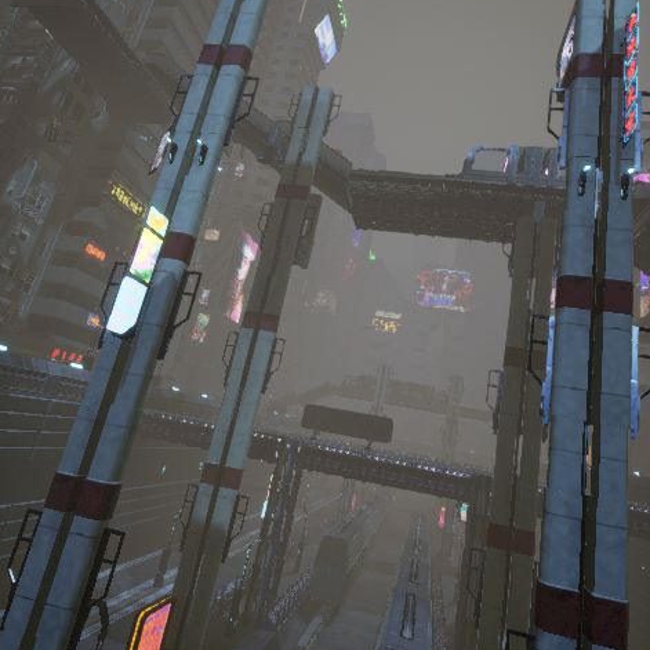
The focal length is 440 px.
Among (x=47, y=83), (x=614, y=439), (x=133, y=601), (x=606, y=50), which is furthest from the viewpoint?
(x=47, y=83)

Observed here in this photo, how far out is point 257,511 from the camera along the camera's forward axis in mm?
65874

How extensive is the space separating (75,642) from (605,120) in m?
24.7

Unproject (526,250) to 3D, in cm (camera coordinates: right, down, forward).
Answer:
(1175, -435, 2454)

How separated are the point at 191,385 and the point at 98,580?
33.1 meters

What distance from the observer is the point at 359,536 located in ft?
145

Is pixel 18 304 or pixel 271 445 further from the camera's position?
pixel 18 304

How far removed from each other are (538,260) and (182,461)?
3680 cm

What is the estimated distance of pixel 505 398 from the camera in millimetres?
22739

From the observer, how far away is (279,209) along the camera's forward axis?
29191 millimetres

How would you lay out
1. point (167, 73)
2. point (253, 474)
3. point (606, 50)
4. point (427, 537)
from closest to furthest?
point (606, 50) < point (167, 73) < point (427, 537) < point (253, 474)

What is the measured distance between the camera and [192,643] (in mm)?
23430

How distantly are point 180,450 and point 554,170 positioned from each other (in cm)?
3909

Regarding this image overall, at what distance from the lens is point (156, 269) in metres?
17.0

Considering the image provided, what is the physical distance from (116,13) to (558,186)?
42.9 meters

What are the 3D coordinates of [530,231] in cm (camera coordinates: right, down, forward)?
(1213, -553, 2477)

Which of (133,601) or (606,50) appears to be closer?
(606,50)

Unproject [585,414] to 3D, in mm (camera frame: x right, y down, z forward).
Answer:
(7677, 2622, 12371)

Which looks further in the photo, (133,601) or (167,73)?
(167,73)

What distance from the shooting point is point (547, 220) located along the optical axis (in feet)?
81.1

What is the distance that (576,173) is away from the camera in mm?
14385

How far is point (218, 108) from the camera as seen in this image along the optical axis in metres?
18.5

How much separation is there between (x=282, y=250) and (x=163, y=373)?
38734 mm
